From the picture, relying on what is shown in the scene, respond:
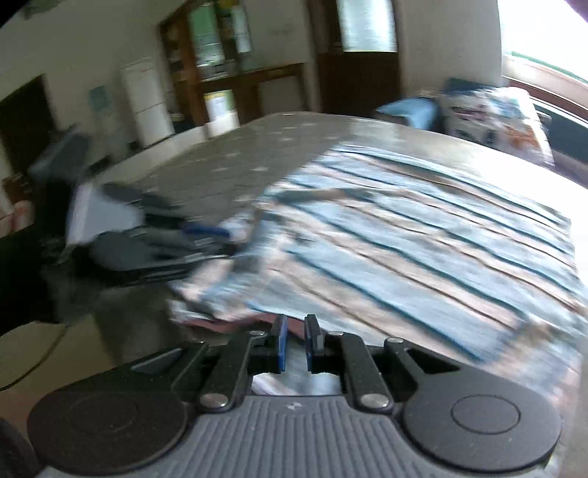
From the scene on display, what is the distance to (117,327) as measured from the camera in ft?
0.763

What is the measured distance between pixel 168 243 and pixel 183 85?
467.0 cm

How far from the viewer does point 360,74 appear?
198.3cm

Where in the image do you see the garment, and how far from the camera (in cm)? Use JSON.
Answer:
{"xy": [423, 235], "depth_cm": 27.3}

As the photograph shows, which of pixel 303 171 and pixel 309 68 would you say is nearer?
pixel 303 171

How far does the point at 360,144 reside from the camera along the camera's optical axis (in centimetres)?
49.0

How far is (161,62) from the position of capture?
10.891 ft

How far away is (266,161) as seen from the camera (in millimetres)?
475

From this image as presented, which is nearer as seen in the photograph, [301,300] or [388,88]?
[301,300]

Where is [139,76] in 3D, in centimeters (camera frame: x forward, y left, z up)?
(291.6, 229.2, 263.4)

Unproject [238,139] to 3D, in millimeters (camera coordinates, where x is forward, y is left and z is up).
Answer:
(620, 136, 281)

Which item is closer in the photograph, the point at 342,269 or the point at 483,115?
the point at 342,269

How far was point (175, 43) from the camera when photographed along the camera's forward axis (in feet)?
10.060

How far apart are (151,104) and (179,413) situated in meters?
4.502

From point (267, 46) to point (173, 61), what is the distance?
91.09 inches

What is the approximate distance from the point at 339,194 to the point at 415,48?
1.938m

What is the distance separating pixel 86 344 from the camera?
0.715 ft

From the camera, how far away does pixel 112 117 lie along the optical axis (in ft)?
10.360
